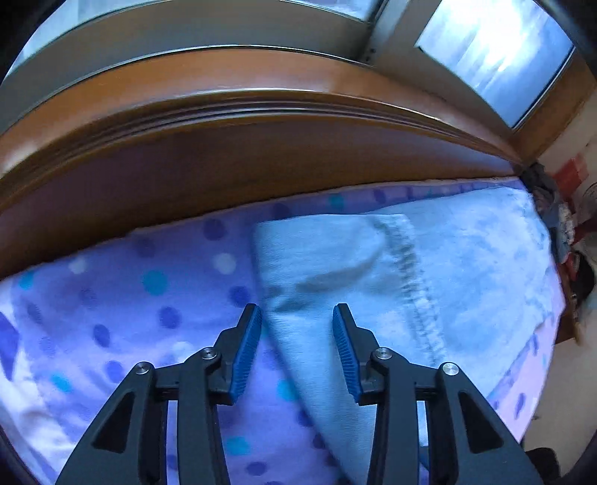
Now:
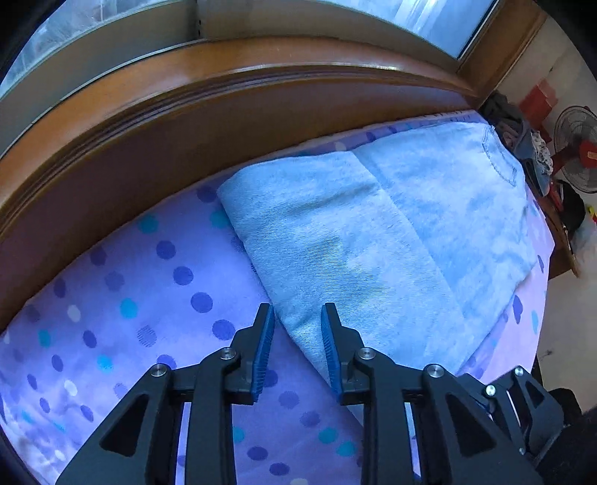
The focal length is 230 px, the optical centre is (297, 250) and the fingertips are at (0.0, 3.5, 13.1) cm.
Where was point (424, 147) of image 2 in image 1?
[474, 205]
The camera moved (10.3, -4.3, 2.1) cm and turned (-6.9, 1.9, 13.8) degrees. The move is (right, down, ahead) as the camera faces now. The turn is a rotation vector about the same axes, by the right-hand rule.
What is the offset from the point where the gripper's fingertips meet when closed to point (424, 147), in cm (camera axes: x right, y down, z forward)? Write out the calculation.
In image 1: (474, 205)
Lens distortion: too large to triangulate
Depth ≈ 24.1 cm
Right of the camera ≈ 16.1 cm
Down from the camera ≈ -13.1 cm
Offset = (right, down, depth) - fingertips = (16.1, -13.1, 24.1) - (0.0, 3.5, 13.1) = (16.1, -16.6, 11.0) cm
Between the fingers? no
